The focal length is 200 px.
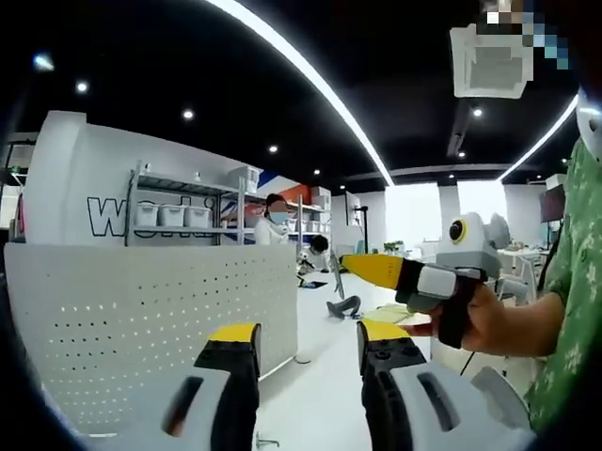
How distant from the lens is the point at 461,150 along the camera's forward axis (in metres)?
2.866

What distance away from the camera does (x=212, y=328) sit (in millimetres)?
326

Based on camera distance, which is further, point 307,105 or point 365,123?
point 365,123

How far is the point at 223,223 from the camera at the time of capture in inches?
102.11

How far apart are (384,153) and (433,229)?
8.988 ft

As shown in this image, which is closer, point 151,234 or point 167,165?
point 151,234

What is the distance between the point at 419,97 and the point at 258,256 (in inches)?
113.99

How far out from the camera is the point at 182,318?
0.276 meters

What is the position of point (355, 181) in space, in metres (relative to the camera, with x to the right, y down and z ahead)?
(1.487, -1.466, 5.759)

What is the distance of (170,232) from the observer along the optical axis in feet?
7.395

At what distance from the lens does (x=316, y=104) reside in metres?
2.373

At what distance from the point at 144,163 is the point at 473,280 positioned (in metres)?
3.027

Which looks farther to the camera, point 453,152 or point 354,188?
point 354,188

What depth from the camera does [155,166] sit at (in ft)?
6.676

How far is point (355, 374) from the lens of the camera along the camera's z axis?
0.435 metres

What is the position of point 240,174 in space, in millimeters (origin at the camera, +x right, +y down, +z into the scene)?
(-1016, -871, 2890)

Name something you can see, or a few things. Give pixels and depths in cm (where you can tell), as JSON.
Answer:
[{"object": "white perforated mounting plate", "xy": [142, 329]}, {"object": "white table", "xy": [320, 386], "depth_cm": 39.3}, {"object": "person", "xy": [277, 221], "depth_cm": 188.6}, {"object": "small metal hook", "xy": [266, 441]}]

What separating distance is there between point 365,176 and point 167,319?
536.5 centimetres
